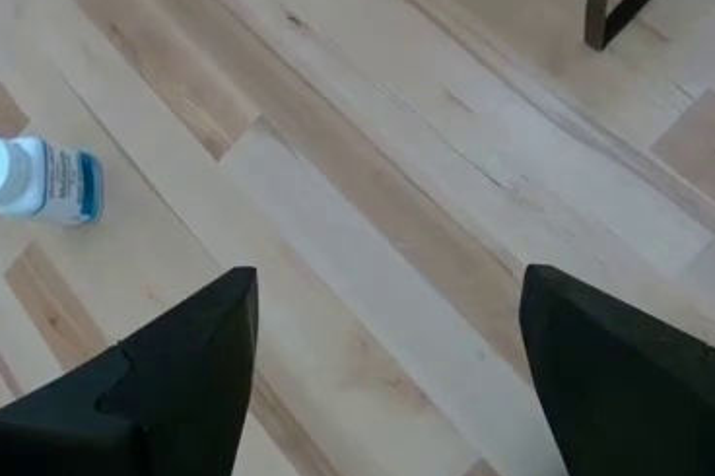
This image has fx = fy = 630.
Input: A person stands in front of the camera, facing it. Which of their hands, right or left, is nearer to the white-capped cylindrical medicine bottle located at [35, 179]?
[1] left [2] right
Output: 2
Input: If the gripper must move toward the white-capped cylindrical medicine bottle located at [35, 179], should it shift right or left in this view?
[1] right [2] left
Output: 2
